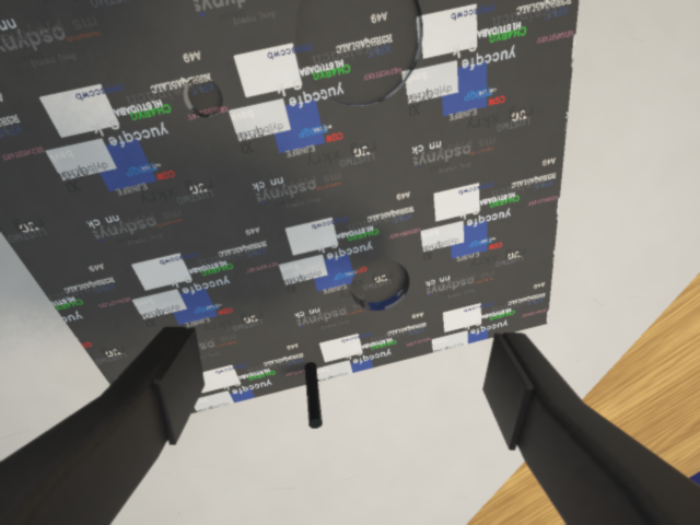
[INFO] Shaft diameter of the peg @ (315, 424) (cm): 0.5
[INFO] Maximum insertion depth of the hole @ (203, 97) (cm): 0.5
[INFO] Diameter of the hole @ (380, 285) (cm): 2.3
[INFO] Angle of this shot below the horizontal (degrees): 60
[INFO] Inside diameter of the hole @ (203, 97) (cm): 1.1
